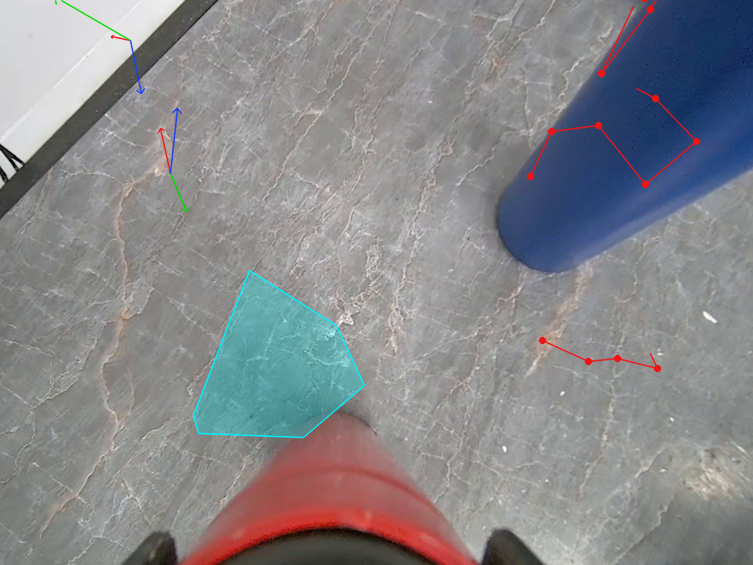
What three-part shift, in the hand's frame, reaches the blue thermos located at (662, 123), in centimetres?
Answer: Right 10.7 centimetres / up 7.1 centimetres / forward 8.8 centimetres.
